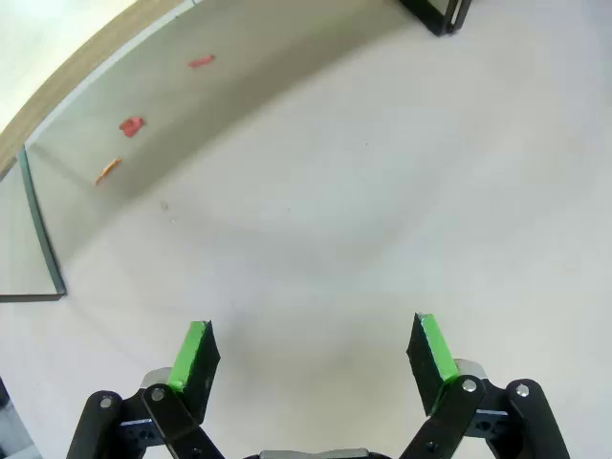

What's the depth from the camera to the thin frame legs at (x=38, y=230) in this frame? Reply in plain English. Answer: That's 26.3 centimeters.
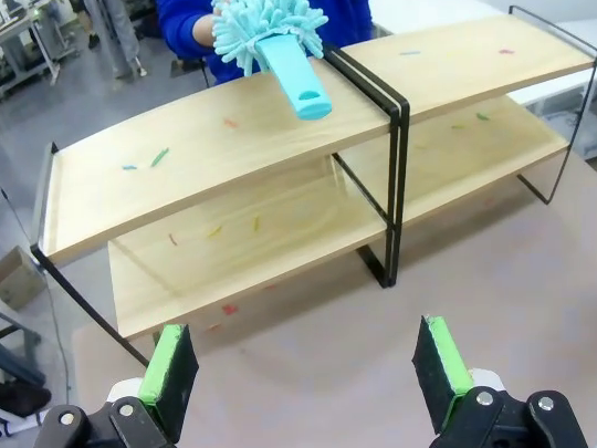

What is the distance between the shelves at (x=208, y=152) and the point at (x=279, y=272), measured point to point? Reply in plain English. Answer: It comes to 19.1 centimeters.
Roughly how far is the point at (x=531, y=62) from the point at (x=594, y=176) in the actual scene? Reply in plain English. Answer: That's roughly 47.0 centimeters.
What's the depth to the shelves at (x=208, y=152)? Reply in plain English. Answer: Approximately 41.6 centimeters.
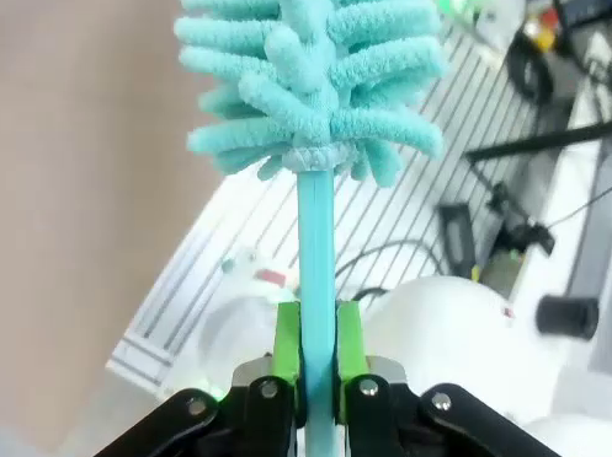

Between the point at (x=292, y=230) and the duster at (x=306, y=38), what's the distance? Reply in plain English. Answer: Estimated: 53.2 centimeters.
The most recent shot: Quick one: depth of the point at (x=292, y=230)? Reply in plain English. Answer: Approximately 62.7 centimeters.
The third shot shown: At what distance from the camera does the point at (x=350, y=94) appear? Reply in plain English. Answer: Looks like 10.8 centimeters.
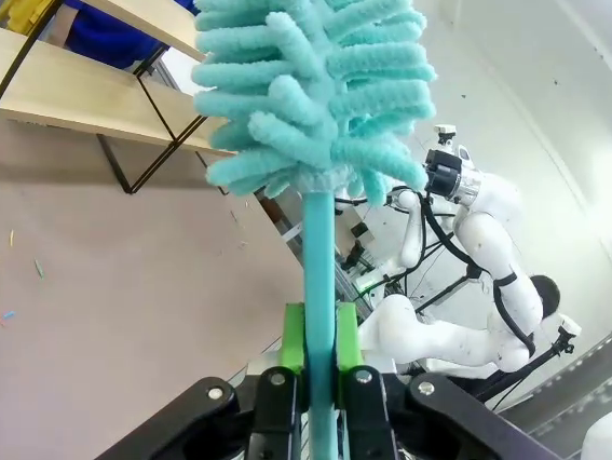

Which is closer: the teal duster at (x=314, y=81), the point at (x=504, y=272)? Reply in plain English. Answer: Pretty sure it's the teal duster at (x=314, y=81).
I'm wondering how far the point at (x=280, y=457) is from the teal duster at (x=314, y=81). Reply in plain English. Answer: roughly 9.3 centimeters
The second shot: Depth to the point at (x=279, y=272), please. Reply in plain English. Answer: About 52.4 centimeters from the camera.
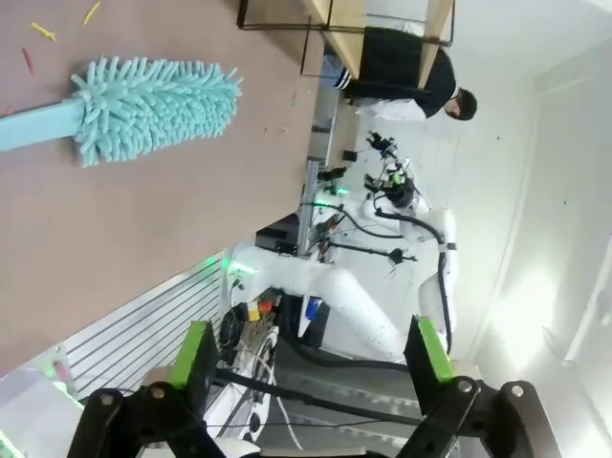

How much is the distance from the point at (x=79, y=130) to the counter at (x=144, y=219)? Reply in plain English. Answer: approx 18.5 centimeters
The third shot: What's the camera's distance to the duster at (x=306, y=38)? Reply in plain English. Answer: 9.7 centimeters.
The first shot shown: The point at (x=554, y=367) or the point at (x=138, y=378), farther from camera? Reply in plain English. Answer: That would be the point at (x=138, y=378).
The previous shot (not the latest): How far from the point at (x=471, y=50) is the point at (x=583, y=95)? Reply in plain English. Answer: My estimate is 145.4 centimeters.
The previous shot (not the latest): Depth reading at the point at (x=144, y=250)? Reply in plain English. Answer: About 70.8 centimeters.
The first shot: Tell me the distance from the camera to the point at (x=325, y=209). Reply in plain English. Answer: I'd estimate 23.6 centimeters.
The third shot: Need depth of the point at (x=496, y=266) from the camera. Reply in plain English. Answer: Depth: 78.1 centimeters.
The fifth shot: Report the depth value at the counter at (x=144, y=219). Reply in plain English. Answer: It's roughly 42.9 centimeters from the lens.
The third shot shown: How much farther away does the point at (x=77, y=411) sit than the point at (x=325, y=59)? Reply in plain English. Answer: 26.9 centimeters farther.
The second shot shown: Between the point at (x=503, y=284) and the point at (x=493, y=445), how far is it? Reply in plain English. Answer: Just about 63.2 centimeters.
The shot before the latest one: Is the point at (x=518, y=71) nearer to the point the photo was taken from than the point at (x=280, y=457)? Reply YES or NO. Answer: NO
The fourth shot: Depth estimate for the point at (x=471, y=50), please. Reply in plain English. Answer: Approximately 318.9 centimeters.
